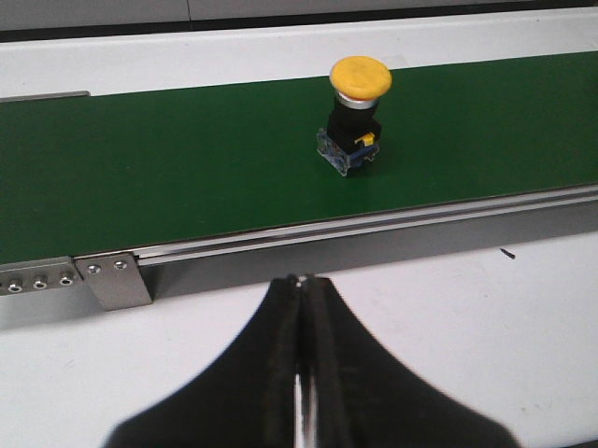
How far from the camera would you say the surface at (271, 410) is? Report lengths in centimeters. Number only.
6.4
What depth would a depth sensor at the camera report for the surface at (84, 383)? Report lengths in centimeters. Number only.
29.8
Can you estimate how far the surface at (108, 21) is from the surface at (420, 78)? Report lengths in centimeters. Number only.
35.9
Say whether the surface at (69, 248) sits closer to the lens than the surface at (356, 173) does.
yes
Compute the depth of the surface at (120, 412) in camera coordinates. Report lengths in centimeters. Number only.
28.8
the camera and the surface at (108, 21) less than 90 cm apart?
yes
